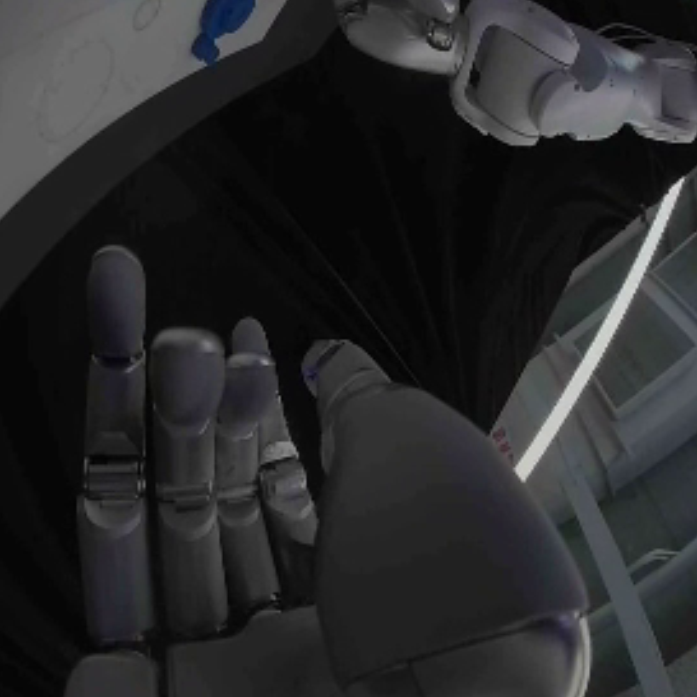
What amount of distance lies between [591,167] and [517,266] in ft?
1.579

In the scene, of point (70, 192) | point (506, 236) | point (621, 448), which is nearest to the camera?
point (70, 192)

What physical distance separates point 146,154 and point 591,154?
1.506 m

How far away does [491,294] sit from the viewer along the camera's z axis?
4.234 feet

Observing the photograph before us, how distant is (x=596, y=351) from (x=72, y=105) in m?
1.967

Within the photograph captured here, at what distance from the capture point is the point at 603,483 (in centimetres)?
168.7

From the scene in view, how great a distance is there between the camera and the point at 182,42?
239 mm

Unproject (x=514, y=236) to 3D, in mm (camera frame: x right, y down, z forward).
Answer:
(634, -358, 1229)

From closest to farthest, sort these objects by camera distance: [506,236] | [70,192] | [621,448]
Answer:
[70,192] → [506,236] → [621,448]

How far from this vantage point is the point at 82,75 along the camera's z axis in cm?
15.5

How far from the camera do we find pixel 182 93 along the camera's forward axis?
325mm

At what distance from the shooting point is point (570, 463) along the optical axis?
1.896 m

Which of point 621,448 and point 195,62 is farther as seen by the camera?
point 621,448

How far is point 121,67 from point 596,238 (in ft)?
5.764

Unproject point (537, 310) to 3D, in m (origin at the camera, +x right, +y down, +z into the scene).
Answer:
(0.846, -0.155, 1.424)

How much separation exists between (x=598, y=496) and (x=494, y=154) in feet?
5.573

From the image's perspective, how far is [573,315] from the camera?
2.706 metres

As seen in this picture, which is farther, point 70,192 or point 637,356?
point 637,356

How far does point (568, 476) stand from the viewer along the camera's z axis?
1860mm

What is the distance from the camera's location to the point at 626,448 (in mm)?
1612

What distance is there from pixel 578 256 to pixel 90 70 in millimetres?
1732

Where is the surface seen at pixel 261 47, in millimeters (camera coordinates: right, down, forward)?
(-123, -357, 434)
